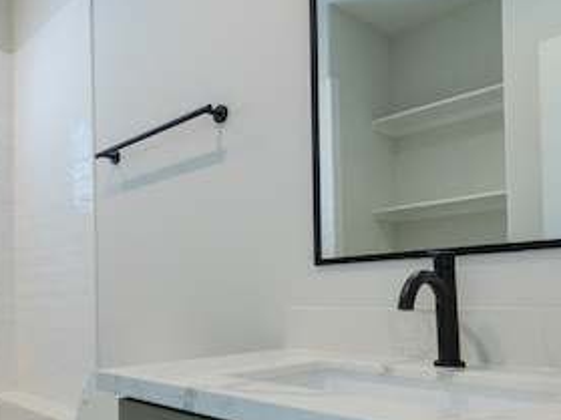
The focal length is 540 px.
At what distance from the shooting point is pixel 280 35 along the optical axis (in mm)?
1499

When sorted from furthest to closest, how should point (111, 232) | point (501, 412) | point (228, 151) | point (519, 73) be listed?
point (111, 232) → point (228, 151) → point (519, 73) → point (501, 412)

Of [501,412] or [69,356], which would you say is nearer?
[501,412]

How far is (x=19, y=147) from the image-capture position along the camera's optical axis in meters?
2.48

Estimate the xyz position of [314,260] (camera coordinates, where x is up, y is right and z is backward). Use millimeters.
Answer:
(-125, 69, -1350)

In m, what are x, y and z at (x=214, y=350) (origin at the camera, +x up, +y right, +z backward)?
(-0.41, -0.19, -1.54)

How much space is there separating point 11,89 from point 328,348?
2.11m

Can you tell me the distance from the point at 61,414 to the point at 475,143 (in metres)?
1.68

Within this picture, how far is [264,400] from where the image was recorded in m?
0.70

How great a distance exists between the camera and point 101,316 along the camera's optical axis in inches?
75.9

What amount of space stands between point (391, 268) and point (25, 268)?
5.94 ft

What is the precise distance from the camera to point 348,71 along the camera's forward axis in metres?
1.39

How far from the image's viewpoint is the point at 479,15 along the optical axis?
1240 millimetres

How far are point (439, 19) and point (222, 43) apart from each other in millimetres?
601

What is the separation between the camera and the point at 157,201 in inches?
69.7

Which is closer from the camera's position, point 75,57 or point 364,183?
point 364,183

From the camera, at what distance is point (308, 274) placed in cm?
136

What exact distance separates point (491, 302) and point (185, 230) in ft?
2.87

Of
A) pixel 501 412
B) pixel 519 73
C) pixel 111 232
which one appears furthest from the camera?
pixel 111 232

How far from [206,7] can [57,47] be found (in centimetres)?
94

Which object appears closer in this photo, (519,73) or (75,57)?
(519,73)

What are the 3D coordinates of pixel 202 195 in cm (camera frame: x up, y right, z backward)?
(4, -24, -164)

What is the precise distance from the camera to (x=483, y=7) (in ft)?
4.05
